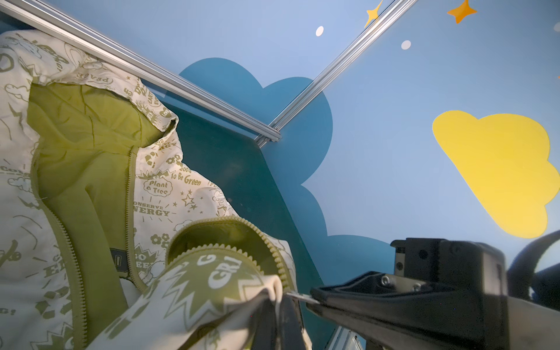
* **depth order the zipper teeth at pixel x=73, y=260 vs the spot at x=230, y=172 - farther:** The spot at x=230, y=172.
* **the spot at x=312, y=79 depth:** 69.7 centimetres.
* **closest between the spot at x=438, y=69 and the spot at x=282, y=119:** The spot at x=438, y=69.
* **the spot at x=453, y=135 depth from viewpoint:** 53.9 centimetres.
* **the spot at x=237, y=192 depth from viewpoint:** 57.1 centimetres.
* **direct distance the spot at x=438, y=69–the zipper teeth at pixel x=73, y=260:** 84.9 centimetres.
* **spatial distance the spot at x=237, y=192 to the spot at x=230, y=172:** 6.5 centimetres.
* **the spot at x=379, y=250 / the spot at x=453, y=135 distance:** 37.2 centimetres.
